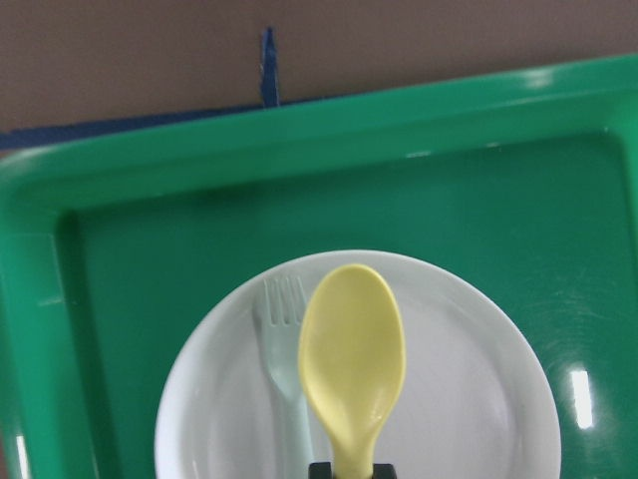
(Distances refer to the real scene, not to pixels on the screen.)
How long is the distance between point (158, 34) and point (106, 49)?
2.7cm

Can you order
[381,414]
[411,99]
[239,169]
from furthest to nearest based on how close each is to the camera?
[239,169] > [411,99] > [381,414]

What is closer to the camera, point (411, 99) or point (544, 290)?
point (411, 99)

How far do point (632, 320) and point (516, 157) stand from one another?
0.10 meters

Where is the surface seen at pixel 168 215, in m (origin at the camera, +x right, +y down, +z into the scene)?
(-0.075, -0.013, 0.232)

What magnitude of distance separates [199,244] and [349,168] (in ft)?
0.28

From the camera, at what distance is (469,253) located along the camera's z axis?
232 millimetres

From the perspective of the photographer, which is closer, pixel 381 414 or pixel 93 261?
pixel 381 414

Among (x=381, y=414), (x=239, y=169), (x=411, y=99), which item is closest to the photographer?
(x=381, y=414)

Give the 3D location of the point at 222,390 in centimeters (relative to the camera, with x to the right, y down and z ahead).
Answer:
(-4.6, 7.2, 22.3)

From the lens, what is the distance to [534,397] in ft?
0.70

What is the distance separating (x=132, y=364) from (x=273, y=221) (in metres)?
0.10

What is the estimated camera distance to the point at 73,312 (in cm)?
22.6

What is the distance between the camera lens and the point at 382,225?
9.14 inches

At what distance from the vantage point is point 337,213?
232mm

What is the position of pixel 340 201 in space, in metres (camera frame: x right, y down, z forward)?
(0.011, -0.020, 0.232)

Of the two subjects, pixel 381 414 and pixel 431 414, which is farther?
pixel 431 414

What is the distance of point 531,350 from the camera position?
211 millimetres

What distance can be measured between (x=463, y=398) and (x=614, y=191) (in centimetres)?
12.8

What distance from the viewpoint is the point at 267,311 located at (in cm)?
22.0

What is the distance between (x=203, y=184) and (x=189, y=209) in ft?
0.05

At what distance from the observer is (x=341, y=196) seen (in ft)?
0.76

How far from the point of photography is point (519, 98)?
0.648ft
